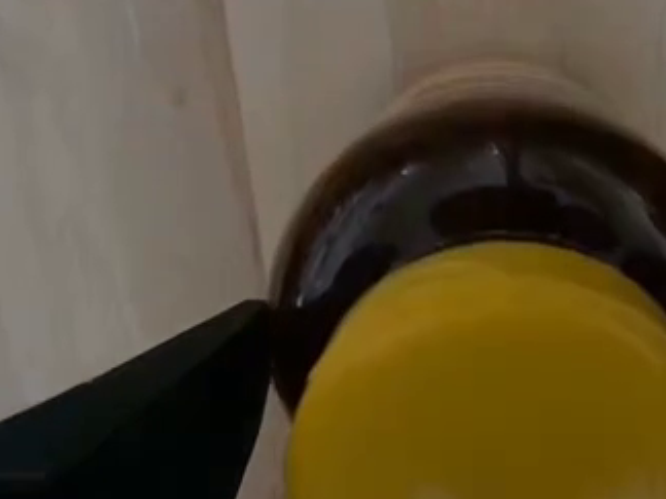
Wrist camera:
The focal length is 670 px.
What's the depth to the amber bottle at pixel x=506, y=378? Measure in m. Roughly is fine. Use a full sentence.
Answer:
Relative to the camera, the amber bottle at pixel x=506, y=378 sits at a depth of 0.06m.
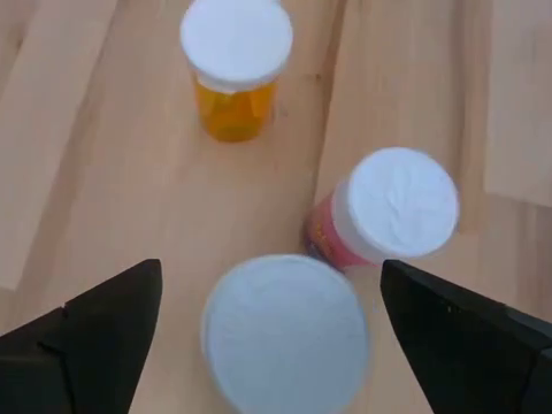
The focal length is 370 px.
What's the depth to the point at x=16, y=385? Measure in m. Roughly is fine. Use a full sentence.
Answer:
Relative to the camera, the point at x=16, y=385 sits at a depth of 0.04m.
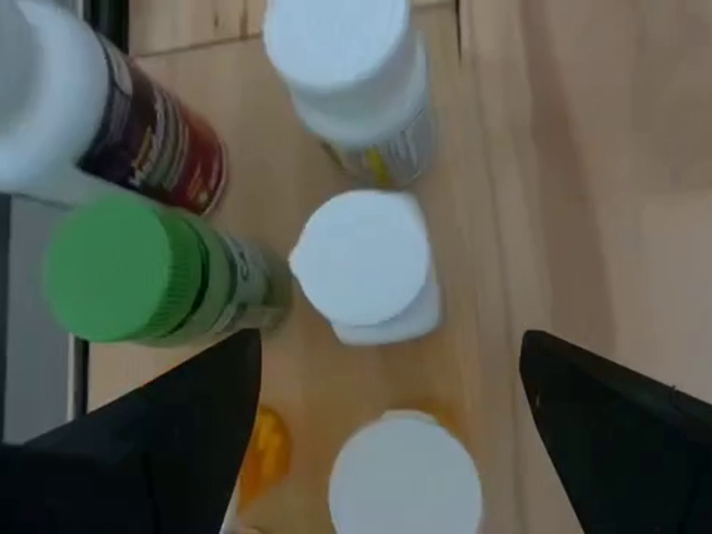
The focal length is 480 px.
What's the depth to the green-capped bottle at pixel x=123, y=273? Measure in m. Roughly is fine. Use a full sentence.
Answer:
Relative to the camera, the green-capped bottle at pixel x=123, y=273 sits at a depth of 0.13m.
